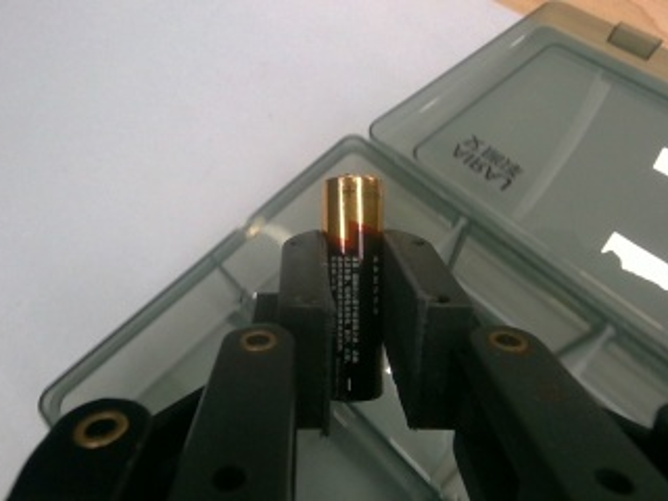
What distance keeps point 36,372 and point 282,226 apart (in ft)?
0.37

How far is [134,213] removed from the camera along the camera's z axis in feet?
0.65

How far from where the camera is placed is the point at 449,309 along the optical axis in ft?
0.24

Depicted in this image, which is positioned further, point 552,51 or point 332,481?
point 552,51

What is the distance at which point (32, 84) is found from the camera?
0.783ft

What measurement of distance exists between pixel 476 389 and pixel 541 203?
13.5cm

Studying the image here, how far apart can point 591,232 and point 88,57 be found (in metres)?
0.27

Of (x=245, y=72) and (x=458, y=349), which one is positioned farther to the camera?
(x=245, y=72)

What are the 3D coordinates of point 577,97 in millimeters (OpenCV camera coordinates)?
(107, -68, 204)

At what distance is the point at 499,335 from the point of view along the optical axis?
73mm

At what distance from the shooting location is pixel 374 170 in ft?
0.56

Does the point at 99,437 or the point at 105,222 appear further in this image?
the point at 105,222

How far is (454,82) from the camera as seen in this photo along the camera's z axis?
0.20m

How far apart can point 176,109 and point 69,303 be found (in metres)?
0.11

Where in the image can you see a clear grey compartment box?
[514,178]

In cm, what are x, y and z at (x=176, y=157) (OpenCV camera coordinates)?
(-7.5, -4.4, 21.0)

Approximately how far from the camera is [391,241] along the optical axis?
0.10m

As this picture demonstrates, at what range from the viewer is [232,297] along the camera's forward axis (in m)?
0.17
